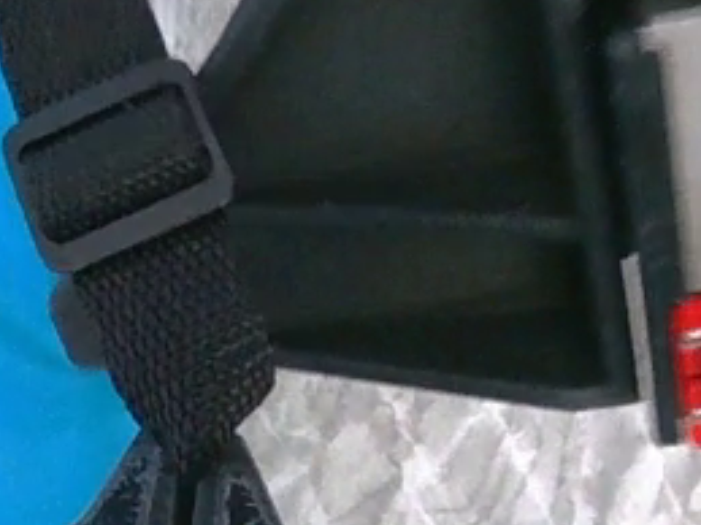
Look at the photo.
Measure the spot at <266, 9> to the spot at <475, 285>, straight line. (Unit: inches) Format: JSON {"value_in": 1.6}
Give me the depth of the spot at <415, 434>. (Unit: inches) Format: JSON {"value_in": 11.2}
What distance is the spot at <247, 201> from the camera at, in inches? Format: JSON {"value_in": 5.6}
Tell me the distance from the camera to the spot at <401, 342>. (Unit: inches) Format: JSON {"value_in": 5.8}
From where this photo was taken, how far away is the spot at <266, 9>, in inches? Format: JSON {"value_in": 5.0}
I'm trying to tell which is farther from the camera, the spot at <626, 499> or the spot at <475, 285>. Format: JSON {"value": "spot at <626, 499>"}
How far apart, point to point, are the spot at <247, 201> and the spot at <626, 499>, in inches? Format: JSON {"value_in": 7.7}
